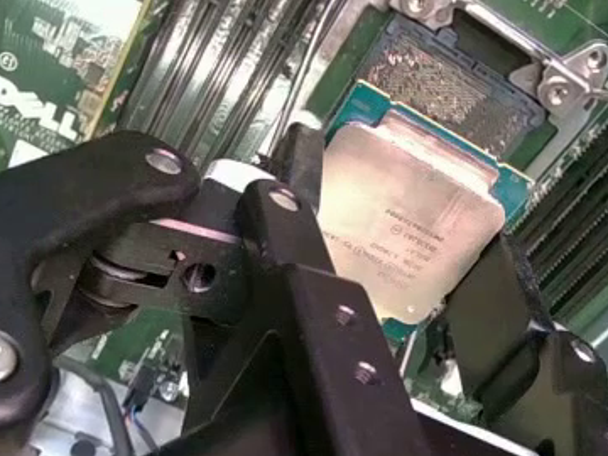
Figure out whether the point at column 39, row 401 or the point at column 458, row 286 is nearer the camera.
=> The point at column 39, row 401 is in front.
Figure out whether the point at column 223, row 166 or the point at column 564, row 88 is nearer the camera.
=> The point at column 223, row 166 is in front.
Figure out whether the point at column 146, row 122 or the point at column 406, row 284 is nearer the camera.
=> The point at column 406, row 284 is in front.
how far away is the point at column 130, row 333 from the camera in this shot
Use inches.
=> The point at column 130, row 333 sits about 9.7 inches away.
I need the actual distance from the point at column 146, row 122 to the point at column 458, row 286, not the on-screen one. Use inches.
=> Just about 4.0 inches.
What's the distance between the point at column 130, row 333 and the point at column 564, row 88 in inches?
=> Around 6.6 inches.
what's the real distance the point at column 406, row 284 to the point at column 223, row 166
Use inches.
=> roughly 2.1 inches
